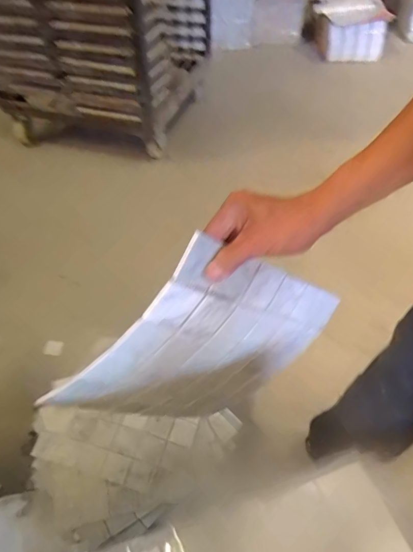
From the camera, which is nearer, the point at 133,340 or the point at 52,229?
the point at 133,340

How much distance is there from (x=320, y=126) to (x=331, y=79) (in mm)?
229

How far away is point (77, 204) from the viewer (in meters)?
1.589

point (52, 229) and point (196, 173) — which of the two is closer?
point (52, 229)

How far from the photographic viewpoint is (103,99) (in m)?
1.383

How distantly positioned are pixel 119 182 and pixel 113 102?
409 millimetres

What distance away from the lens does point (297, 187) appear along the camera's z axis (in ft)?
7.158

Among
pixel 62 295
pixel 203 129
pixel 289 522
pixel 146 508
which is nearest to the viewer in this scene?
pixel 289 522

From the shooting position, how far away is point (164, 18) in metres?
1.476

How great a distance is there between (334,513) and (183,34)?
1772 mm

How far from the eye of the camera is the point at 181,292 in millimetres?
382

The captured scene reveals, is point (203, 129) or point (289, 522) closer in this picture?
point (289, 522)

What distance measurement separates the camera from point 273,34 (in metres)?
2.003

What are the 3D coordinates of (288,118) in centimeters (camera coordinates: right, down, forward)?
(42.5, -81.4, 209.3)

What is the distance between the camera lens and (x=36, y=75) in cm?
155.0

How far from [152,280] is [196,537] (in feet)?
5.473

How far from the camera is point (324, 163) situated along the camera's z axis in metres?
2.197

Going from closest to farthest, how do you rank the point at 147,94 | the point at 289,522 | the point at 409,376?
1. the point at 289,522
2. the point at 409,376
3. the point at 147,94

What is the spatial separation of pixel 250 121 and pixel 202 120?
0.290 m

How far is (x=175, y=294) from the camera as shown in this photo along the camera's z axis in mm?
380

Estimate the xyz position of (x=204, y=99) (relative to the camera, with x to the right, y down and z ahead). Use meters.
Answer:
(-0.008, -0.809, 1.844)

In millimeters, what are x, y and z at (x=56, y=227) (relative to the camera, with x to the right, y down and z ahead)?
(-572, -186, 1540)

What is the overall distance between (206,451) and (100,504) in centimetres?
20.9
